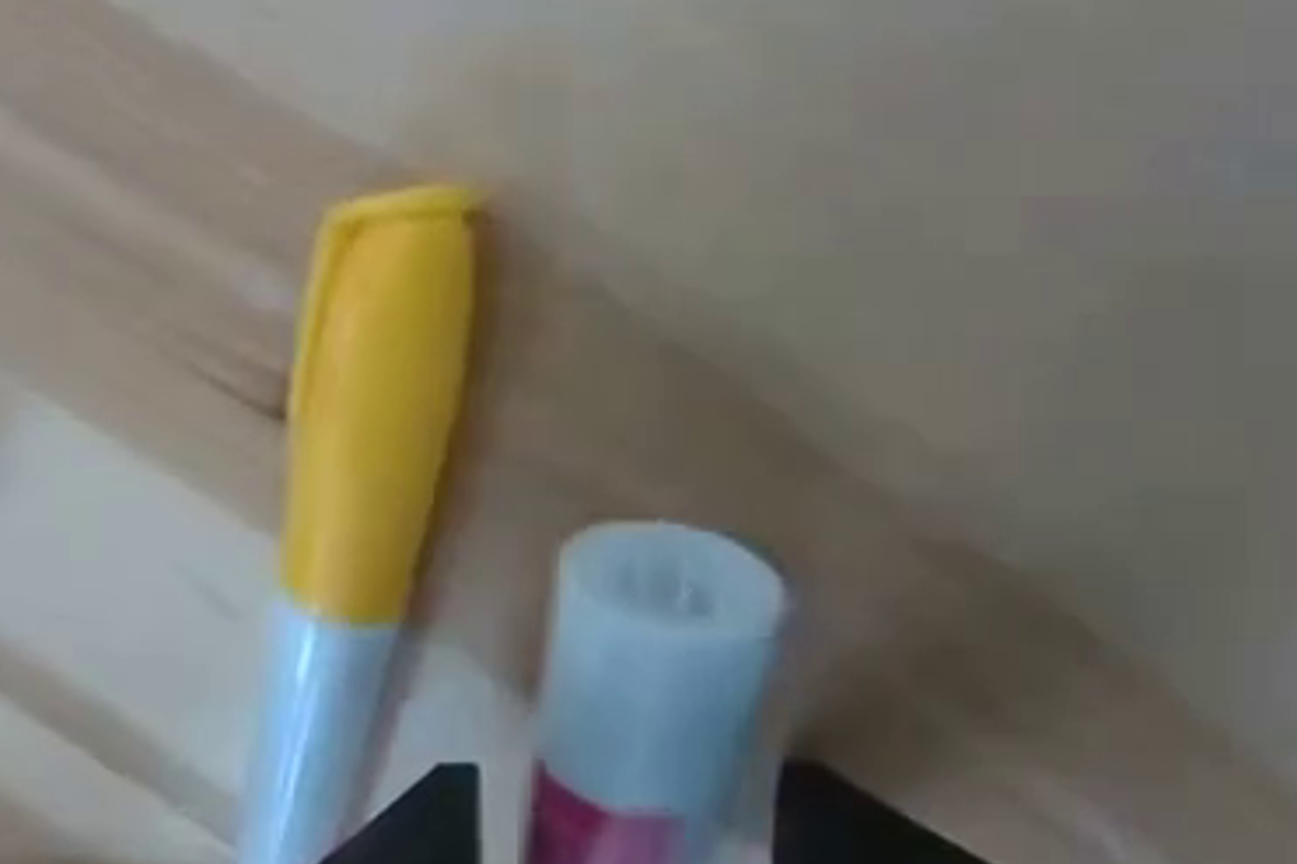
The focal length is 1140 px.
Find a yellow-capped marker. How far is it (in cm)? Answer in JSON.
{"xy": [382, 355], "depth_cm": 8.8}
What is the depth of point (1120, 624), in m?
0.090
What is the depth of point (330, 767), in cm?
11.6
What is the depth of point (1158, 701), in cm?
9.2
